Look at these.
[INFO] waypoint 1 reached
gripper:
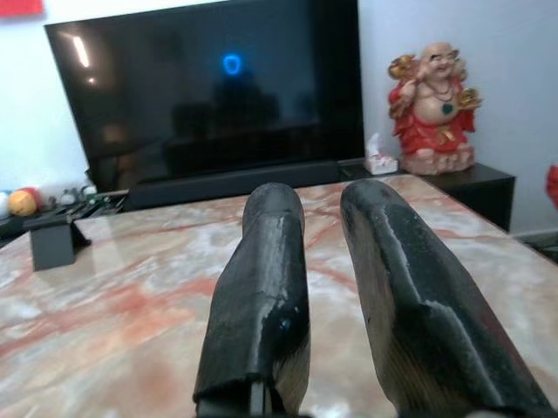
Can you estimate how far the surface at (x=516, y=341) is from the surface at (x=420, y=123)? 111.0 cm
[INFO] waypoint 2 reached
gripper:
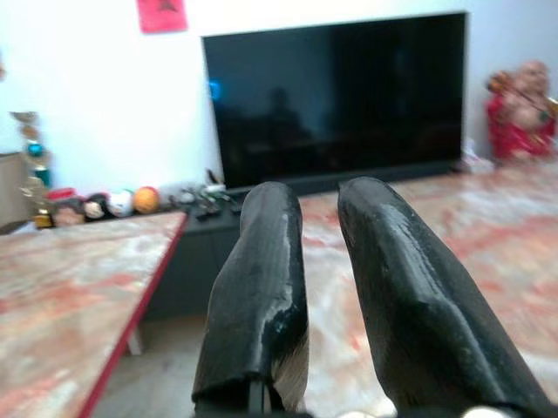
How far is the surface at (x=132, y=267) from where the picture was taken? 64.1 cm
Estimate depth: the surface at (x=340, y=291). 49.3 cm
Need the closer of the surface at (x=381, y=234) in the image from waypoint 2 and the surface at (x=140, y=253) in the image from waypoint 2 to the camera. the surface at (x=381, y=234) in the image from waypoint 2
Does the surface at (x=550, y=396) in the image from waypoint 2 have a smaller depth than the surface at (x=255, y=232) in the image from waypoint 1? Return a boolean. false
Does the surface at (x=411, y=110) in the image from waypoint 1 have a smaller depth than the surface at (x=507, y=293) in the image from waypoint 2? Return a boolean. false
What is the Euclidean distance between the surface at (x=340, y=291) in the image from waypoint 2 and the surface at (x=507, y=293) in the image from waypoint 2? 21.6 cm
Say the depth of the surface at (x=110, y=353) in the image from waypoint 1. 35.7 cm
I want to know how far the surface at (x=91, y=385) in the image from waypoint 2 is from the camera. 36.1 cm
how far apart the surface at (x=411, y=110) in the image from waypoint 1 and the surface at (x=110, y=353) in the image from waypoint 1 123.2 cm
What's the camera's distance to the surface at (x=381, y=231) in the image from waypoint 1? 7.1 cm
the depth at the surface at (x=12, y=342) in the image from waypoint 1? 40.1 cm
